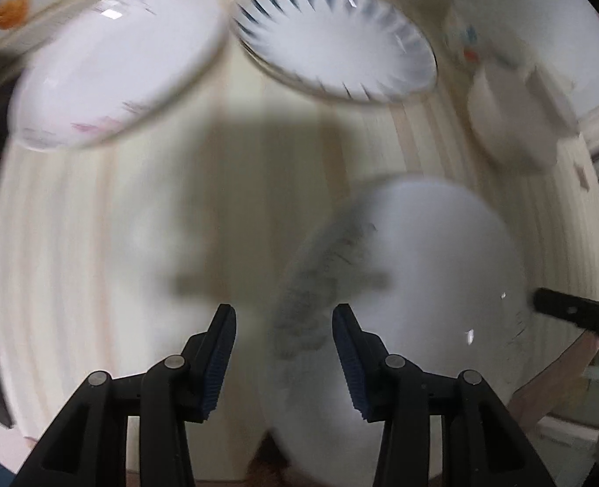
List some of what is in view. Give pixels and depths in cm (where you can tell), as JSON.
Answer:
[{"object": "blue-rayed plate", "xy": [333, 41], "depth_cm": 21.7}, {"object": "white bowl", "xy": [513, 118]}, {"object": "pink-flowered plate", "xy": [113, 69], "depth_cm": 17.7}]

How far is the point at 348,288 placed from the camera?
0.530 feet

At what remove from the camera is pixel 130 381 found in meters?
0.065

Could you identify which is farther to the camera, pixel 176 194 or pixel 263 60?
pixel 263 60

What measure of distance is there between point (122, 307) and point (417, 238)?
214 millimetres

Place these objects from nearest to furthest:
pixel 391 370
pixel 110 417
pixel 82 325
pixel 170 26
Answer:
pixel 110 417 → pixel 391 370 → pixel 82 325 → pixel 170 26

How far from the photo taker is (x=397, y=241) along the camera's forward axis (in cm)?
17.4

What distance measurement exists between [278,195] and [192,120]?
9.3 centimetres

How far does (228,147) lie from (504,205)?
10.78 inches

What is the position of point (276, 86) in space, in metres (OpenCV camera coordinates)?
(-0.017, -0.131, 0.197)

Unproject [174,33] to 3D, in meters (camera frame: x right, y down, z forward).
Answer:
(-0.125, -0.219, 0.192)

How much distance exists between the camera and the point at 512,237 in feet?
0.709

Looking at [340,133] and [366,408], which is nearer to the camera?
[366,408]

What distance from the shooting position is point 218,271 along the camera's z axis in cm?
16.9

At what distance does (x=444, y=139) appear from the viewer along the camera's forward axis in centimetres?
21.8

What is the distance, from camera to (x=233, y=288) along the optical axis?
16.9cm

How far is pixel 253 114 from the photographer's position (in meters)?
0.190

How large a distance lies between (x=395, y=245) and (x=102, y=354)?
225 millimetres
